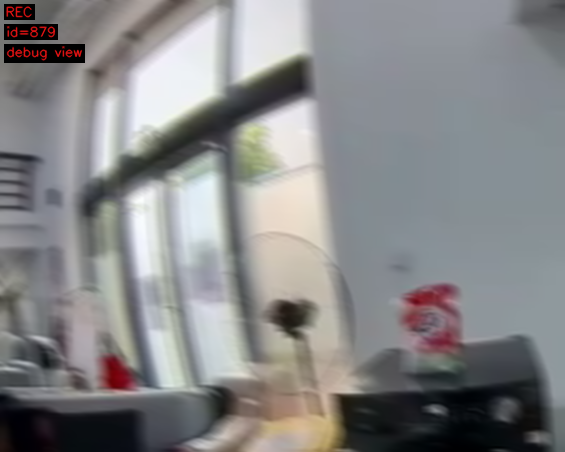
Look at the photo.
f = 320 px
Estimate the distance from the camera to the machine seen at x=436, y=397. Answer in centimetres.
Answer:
65.8
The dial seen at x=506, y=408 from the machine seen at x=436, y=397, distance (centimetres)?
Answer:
18.2
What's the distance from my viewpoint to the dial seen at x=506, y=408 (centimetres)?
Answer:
54.2
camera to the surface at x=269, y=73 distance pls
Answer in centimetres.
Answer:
255.5
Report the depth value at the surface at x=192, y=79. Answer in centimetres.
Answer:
320.4
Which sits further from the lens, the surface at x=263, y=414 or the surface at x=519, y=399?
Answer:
surface at x=263, y=414
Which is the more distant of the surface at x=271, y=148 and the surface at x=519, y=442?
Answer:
surface at x=271, y=148
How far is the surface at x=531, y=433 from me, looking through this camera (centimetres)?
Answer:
49.8
